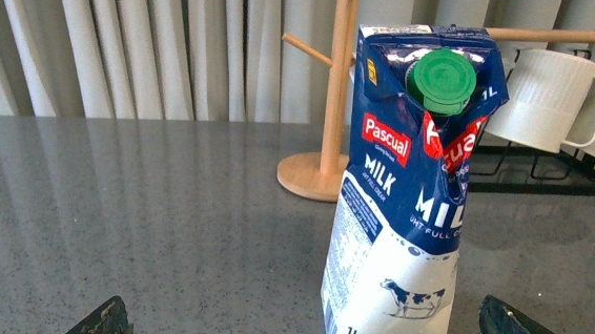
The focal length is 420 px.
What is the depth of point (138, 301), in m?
0.324
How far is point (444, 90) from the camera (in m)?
0.198
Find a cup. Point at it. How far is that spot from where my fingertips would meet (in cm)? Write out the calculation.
Where the fingertips would meet: pixel (295, 302), depth ≈ 10.2 cm
Cup: pixel (549, 82), depth ≈ 43.7 cm
Ahead = object depth - fingertip depth = 43.7 - 10.2 = 33.5 cm
Right of the fingertips ≈ 29.7 cm
Down from the fingertips ≈ -16.0 cm
Distance = √(ahead² + right² + down²) = √(33.5² + 29.7² + (-16.0)²) = 47.5 cm
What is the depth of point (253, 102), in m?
0.712
